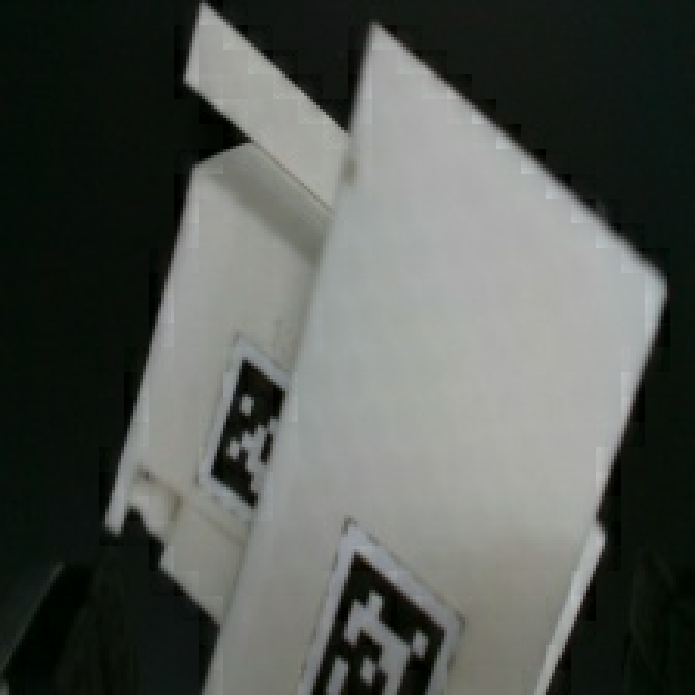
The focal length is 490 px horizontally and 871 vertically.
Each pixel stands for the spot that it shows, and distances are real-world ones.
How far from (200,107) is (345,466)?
0.184 m

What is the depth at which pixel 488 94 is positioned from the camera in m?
0.248

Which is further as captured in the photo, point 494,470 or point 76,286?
point 76,286

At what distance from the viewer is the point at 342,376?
89 mm

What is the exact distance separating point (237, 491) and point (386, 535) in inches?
1.90

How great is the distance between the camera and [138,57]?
235 mm

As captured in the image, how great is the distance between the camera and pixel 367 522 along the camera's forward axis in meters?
0.092

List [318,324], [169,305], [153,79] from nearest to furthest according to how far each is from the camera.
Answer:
[318,324], [169,305], [153,79]

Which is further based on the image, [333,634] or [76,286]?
[76,286]

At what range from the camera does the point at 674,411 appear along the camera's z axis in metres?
0.277

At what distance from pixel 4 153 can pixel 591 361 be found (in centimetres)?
26.3

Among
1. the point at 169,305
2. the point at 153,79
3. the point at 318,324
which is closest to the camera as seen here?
the point at 318,324

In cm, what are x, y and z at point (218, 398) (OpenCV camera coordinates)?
(-3.3, 0.8, 12.1)

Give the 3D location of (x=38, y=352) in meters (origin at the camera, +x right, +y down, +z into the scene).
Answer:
(-0.160, 0.003, 0.251)

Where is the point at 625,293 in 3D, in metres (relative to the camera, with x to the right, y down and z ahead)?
(0.050, -0.005, 0.090)

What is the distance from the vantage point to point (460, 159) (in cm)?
8.5

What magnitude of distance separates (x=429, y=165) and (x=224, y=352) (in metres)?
0.059

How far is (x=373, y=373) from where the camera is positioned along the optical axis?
0.089m

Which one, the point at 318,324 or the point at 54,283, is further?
the point at 54,283

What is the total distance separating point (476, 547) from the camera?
94 millimetres

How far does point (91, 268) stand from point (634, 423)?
29.4 cm

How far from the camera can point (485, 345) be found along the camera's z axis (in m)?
0.089

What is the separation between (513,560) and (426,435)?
23 mm
